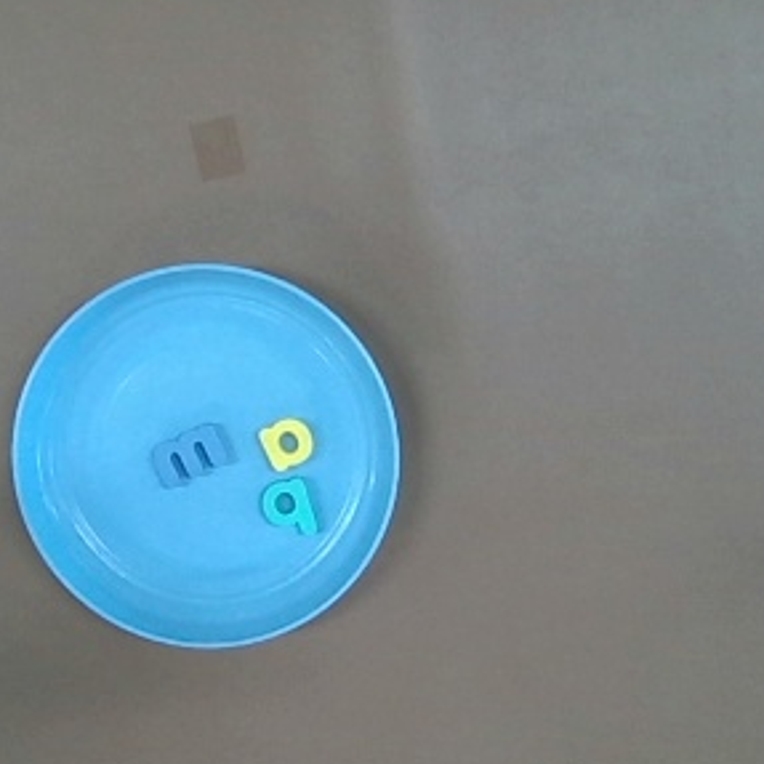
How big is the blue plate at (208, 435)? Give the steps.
Actual size ≈ 19.6 cm
Edges: (14, 455), (397, 455)
Apparent size = 397 − 14 = 383 px
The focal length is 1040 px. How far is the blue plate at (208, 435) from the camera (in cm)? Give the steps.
Depth = focal length × actual size ÷ apparent size = 1040 × 19.6 ÷ 383 = 53.2 cm
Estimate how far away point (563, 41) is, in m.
0.521
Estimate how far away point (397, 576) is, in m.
0.555
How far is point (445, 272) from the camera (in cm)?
53.6
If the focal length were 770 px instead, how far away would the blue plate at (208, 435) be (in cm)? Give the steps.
Depth = focal length × actual size ÷ apparent size = 770 × 19.6 ÷ 383 = 39.4 cm
